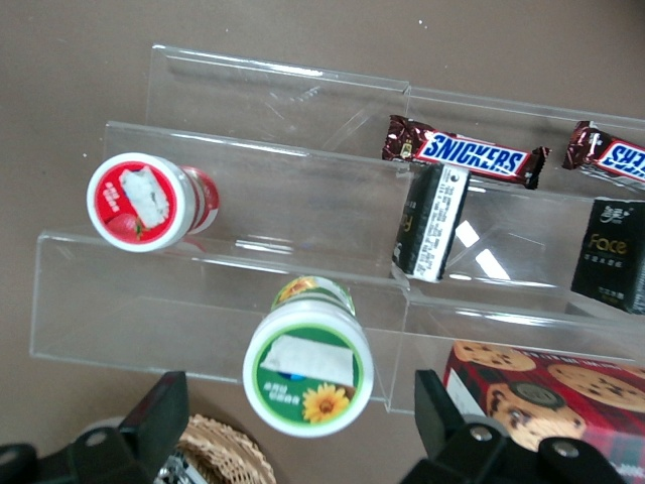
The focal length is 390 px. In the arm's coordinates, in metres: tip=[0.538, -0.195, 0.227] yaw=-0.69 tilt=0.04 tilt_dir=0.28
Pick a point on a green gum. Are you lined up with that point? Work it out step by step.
Green gum: at (307, 367)
Spot straight below the gripper: (303, 371)
Offset right in the image: about 0.002 m
Offset up in the image: about 0.002 m
Image right, in the arm's axes = (cos(yaw), sin(yaw)) = (cos(-0.69), sin(-0.69)) = (0.771, -0.637)
Image up, in the arm's axes = (-sin(yaw), cos(yaw)) = (0.637, 0.771)
Move = offset right * image right + offset up * image up = 0.002 * (0.771, -0.637) + 0.002 * (0.637, 0.771) = (0.003, 0.000) m
New position = tip + move = (0.538, -0.195) + (0.003, 0.000) = (0.541, -0.195) m
Distance to move = sqrt(0.003^2 + 0.000^2) = 0.003 m
Lined up (within 0.02 m)? 0.003 < 0.02, so yes
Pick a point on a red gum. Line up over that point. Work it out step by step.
Red gum: at (143, 199)
Spot straight below the gripper: (303, 371)
Offset right in the image: about -0.087 m
Offset up in the image: about 0.073 m
Image right, in the arm's axes = (cos(yaw), sin(yaw)) = (cos(-0.69), sin(-0.69)) = (0.771, -0.637)
Image up, in the arm's axes = (-sin(yaw), cos(yaw)) = (0.637, 0.771)
Move = offset right * image right + offset up * image up = -0.087 * (0.771, -0.637) + 0.073 * (0.637, 0.771) = (-0.021, 0.112) m
New position = tip + move = (0.538, -0.195) + (-0.021, 0.112) = (0.517, -0.083) m
Distance to move = sqrt((-0.021)^2 + 0.112^2) = 0.114 m
Already lined up (within 0.02 m)? 0.114 >= 0.02, so no
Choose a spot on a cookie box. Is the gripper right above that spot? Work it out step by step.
Cookie box: at (543, 388)
Spot straight below the gripper: (303, 371)
Offset right in the image: about 0.118 m
Offset up in the image: about -0.025 m
Image right, in the arm's axes = (cos(yaw), sin(yaw)) = (cos(-0.69), sin(-0.69)) = (0.771, -0.637)
Image up, in the arm's axes = (-sin(yaw), cos(yaw)) = (0.637, 0.771)
Move = offset right * image right + offset up * image up = 0.118 * (0.771, -0.637) + (-0.025) * (0.637, 0.771) = (0.075, -0.094) m
New position = tip + move = (0.538, -0.195) + (0.075, -0.094) = (0.613, -0.289) m
Distance to move = sqrt(0.075^2 + (-0.094)^2) = 0.120 m
Lined up (within 0.02 m)? 0.120 >= 0.02, so no
